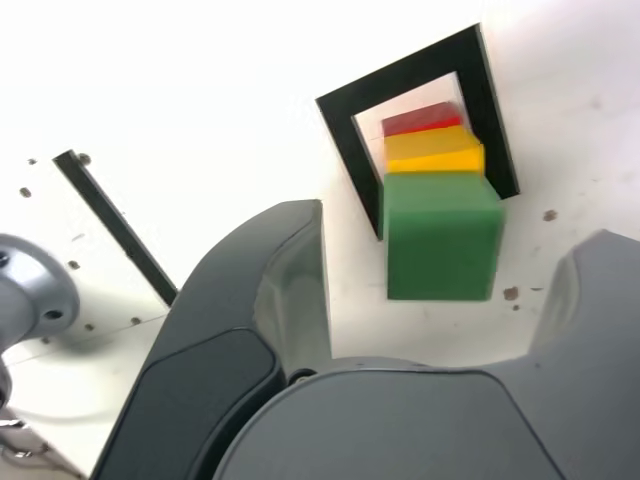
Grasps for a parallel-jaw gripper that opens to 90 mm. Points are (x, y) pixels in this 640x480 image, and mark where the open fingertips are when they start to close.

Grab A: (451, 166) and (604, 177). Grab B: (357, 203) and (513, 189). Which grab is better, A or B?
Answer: B

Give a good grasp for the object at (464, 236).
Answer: [[352, 239], [520, 182]]

